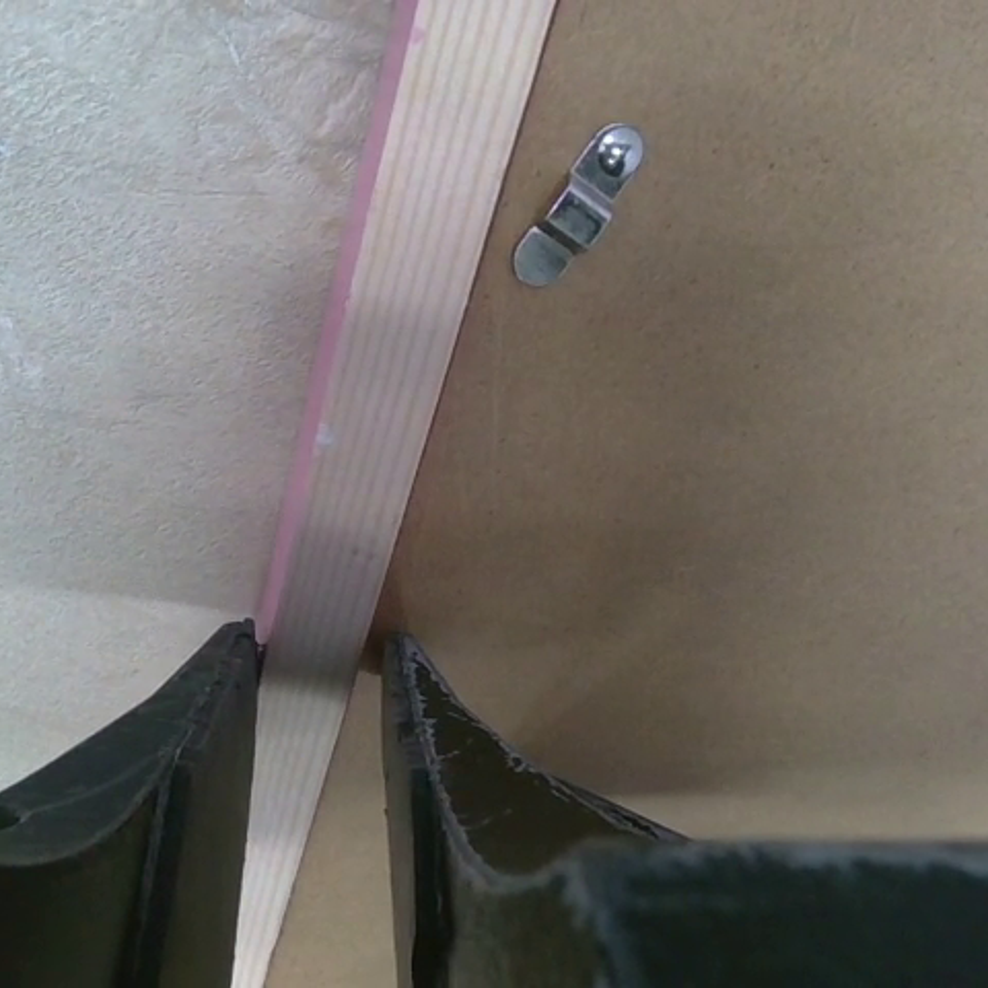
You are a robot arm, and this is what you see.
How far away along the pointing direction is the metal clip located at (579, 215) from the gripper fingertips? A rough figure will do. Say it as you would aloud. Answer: three centimetres
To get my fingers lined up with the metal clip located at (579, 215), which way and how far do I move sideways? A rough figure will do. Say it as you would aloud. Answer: four centimetres right
